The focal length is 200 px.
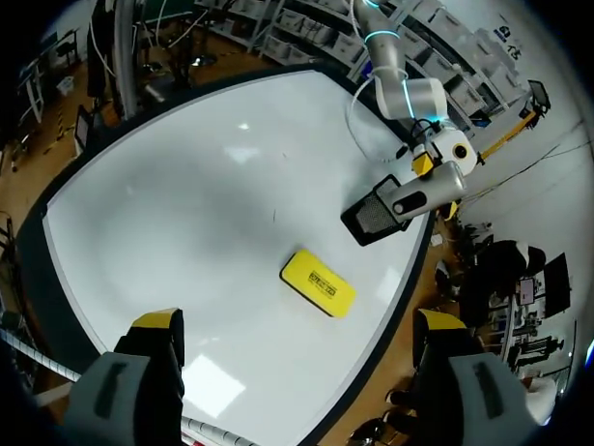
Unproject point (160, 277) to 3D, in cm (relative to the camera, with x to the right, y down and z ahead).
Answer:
(-17.7, 7.0, 21.5)

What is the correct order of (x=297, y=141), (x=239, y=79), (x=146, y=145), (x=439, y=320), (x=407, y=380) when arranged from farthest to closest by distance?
(x=407, y=380) → (x=239, y=79) → (x=297, y=141) → (x=146, y=145) → (x=439, y=320)

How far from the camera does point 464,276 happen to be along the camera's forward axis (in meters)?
1.378

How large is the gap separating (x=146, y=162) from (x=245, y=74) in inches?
14.61

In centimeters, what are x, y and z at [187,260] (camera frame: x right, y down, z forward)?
(-14.4, 4.9, 23.8)

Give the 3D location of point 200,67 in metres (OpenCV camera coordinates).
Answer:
(-1.016, -1.634, 1.492)

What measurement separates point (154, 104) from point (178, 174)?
110.6 centimetres

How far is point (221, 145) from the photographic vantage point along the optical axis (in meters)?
0.323

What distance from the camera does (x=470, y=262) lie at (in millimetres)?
1718

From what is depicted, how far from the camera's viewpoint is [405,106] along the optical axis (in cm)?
39.2

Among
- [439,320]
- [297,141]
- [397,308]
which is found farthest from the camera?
[297,141]

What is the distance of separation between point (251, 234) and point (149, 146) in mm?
246

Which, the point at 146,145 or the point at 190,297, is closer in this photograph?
the point at 190,297

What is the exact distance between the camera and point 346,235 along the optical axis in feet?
1.135

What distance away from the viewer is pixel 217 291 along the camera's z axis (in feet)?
0.783

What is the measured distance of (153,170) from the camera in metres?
0.260

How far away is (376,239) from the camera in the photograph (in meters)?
0.323

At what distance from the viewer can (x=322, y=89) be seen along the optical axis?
0.528 metres

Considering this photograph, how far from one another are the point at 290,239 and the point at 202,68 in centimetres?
223.6

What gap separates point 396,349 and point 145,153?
1701 mm

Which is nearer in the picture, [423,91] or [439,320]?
[439,320]

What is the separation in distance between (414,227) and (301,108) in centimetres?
40.0

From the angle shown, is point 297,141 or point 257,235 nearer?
point 257,235
